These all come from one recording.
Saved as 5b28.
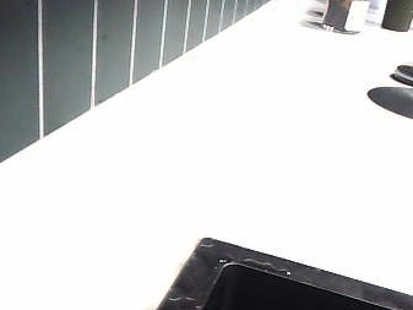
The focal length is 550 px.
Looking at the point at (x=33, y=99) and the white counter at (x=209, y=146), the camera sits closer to the point at (x=33, y=99).
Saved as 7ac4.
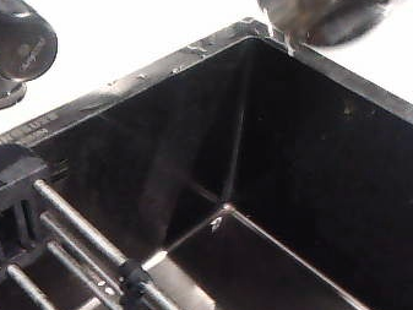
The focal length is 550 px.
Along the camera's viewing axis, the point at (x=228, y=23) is 520 mm out.
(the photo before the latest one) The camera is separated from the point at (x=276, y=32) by 1142 mm.
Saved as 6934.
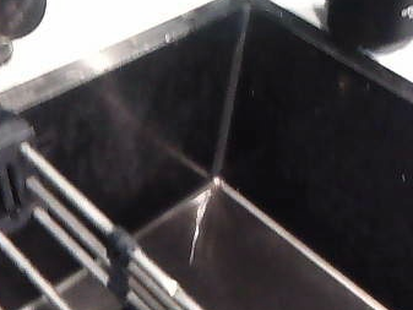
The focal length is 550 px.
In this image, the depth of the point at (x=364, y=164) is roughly 473 mm.
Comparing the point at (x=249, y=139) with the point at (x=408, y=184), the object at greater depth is the point at (x=249, y=139).
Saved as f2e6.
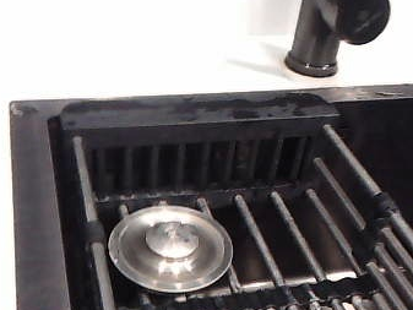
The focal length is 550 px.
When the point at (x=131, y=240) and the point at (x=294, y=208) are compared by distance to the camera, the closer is the point at (x=131, y=240).
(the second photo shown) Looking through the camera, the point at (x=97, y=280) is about 396 mm away.
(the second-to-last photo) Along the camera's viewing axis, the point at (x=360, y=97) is 450 mm out.
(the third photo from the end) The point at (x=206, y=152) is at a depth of 536 mm.
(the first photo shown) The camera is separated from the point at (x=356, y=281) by 383 mm.
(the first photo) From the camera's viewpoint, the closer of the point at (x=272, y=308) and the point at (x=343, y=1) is the point at (x=272, y=308).
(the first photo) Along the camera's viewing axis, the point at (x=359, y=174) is 561 mm out.
